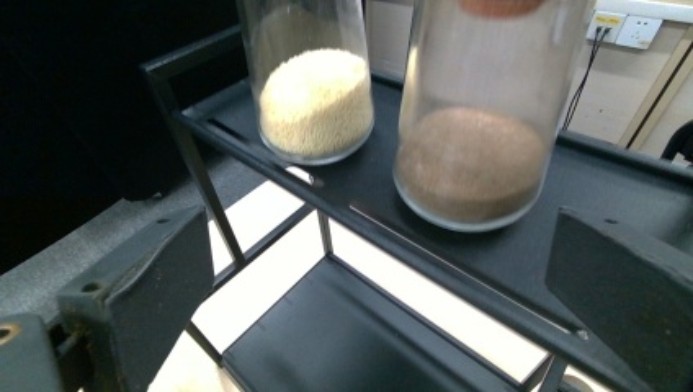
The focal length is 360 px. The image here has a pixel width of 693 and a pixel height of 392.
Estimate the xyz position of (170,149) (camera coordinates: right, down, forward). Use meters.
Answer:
(-0.687, -0.181, 1.388)

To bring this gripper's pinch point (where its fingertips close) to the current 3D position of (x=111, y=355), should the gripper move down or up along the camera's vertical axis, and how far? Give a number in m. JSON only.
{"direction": "down", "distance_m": 0.020}

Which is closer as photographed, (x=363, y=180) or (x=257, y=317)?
(x=363, y=180)

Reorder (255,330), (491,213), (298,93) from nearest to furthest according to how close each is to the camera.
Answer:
1. (491,213)
2. (298,93)
3. (255,330)

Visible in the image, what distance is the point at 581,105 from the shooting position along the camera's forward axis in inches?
52.82

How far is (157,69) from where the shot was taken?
235mm

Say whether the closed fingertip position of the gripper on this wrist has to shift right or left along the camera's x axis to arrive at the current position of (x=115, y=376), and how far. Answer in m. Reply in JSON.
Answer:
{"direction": "left", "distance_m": 0.048}

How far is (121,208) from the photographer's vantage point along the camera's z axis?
1.52 m

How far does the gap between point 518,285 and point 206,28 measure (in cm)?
138.1

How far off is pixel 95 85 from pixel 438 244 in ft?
4.21

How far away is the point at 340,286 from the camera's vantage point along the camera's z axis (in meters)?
0.47

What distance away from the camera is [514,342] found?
41.0cm

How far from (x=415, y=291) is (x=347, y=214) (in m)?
0.33

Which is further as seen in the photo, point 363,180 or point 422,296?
point 422,296

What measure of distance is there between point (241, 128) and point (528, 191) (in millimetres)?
179

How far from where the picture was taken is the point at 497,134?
0.451ft

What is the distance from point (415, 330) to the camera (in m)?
0.42

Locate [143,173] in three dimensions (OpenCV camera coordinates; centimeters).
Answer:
(-77.7, -8.3, 135.5)

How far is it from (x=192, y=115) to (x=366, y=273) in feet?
1.04

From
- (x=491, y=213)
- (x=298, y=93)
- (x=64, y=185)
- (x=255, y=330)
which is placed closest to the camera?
(x=491, y=213)

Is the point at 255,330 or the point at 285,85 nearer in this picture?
the point at 285,85

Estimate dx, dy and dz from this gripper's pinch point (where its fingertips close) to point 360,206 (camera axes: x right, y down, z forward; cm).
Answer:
(-0.1, -0.1, 7.0)

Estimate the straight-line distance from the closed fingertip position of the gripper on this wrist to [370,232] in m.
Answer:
0.06

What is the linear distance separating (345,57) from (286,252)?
0.39 m

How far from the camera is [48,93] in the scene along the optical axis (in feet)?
3.32

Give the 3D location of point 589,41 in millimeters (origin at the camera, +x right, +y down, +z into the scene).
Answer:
(821, -521, 1190)

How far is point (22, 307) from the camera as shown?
1203 mm
